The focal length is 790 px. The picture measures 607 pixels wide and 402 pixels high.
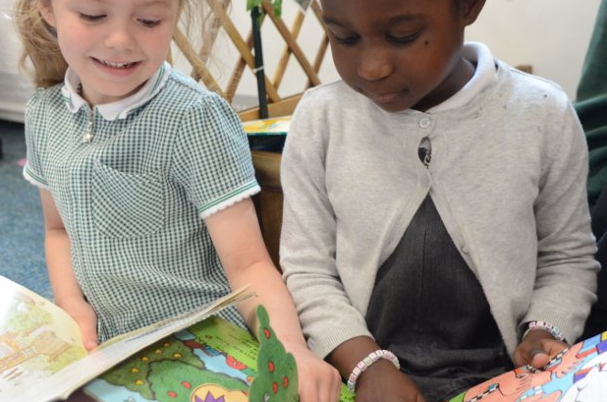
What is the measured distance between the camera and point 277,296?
0.73 meters

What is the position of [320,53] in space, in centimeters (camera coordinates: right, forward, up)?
(3, 148, 28)

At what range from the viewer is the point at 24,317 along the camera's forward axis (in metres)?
0.74

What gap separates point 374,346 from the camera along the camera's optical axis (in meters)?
0.70

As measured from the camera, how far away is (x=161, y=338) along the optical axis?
600mm

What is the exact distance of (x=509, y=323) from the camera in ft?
2.36

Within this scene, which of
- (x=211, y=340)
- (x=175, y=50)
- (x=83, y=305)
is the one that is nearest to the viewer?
(x=211, y=340)

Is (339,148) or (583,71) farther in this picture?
(583,71)

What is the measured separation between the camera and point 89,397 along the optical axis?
0.68 m

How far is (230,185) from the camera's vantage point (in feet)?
2.49

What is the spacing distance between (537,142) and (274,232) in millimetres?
343

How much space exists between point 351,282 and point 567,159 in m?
0.23

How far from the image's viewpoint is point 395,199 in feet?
2.39

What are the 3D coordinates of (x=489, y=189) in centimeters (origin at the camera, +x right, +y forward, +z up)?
(17, 71, 1)

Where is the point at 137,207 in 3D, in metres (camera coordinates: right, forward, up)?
(-0.16, 0.79, -0.01)

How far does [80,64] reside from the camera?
2.42 feet

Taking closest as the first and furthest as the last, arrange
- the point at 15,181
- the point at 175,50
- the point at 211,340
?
the point at 211,340 < the point at 175,50 < the point at 15,181

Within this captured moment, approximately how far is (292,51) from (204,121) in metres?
0.61

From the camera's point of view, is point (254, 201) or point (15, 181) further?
point (15, 181)

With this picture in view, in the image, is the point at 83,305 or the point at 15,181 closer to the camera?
the point at 83,305

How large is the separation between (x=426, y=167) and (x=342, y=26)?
0.16 meters

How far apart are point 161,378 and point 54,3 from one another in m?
0.37

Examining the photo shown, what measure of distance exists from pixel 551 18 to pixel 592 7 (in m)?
0.08
